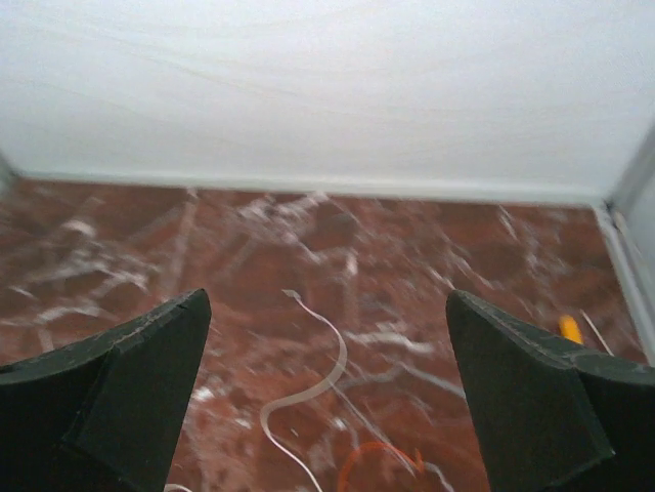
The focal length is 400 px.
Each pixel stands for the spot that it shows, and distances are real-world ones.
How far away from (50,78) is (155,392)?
75.1cm

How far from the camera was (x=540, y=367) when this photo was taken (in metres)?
0.078

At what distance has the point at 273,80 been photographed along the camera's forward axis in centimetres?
59.5

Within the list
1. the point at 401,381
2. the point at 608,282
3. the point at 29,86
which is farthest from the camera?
the point at 29,86

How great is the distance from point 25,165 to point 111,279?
40.2 cm

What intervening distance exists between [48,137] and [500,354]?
2.951 ft

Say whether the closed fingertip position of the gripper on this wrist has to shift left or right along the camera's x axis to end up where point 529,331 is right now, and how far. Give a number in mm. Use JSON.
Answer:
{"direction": "right", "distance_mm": 54}

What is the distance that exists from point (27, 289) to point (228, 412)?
1.345 ft

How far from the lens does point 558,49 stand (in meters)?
0.507

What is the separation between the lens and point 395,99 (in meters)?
0.590

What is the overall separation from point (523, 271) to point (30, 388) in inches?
23.48

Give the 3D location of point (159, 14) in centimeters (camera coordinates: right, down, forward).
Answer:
(-23.7, -32.3, 54.9)

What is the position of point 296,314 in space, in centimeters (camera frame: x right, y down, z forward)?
(-4.7, 8.9, 55.4)

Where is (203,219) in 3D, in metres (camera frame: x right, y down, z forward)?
(-0.220, -0.051, 0.693)

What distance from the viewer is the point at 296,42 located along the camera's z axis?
0.549 metres

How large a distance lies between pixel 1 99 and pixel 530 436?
3.015ft

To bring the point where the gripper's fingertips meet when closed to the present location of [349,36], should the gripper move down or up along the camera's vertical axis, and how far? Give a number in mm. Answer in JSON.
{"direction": "up", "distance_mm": 301}

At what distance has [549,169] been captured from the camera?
638 mm

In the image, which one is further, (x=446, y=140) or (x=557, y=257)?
(x=446, y=140)

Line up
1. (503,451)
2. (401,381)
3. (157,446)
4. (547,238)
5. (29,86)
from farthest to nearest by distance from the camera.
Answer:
(29,86) → (547,238) → (401,381) → (157,446) → (503,451)

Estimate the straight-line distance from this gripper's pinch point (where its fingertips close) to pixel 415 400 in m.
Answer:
0.365

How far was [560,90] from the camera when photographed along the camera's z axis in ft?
1.785

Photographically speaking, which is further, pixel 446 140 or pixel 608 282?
pixel 446 140

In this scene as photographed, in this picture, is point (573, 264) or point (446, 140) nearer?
point (573, 264)

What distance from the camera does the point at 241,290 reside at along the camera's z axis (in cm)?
58.9

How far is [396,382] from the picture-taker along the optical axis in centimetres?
47.8

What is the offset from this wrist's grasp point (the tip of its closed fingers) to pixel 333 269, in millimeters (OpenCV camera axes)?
(10, 12, 450)
